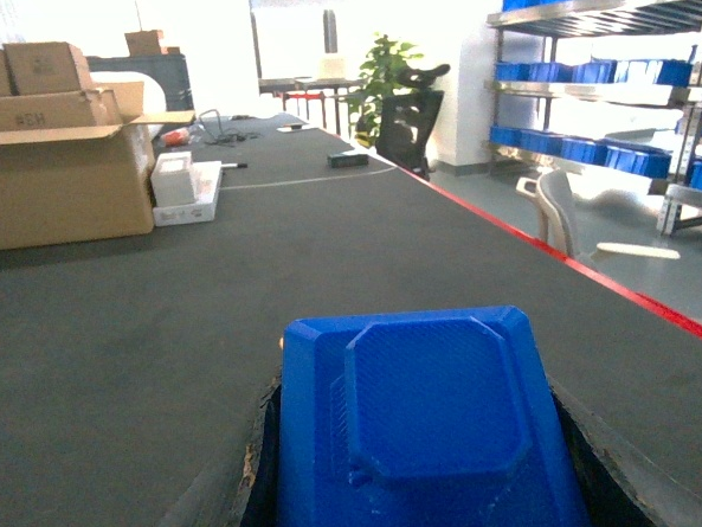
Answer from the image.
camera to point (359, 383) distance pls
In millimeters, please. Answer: Estimated at 72 mm.
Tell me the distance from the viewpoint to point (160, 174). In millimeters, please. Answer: 1131 mm.
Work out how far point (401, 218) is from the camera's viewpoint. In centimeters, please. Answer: That's 114.5 cm.
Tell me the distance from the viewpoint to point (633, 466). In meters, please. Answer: I'd estimate 0.068 m.
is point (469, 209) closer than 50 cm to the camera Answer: no
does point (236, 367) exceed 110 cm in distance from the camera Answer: no
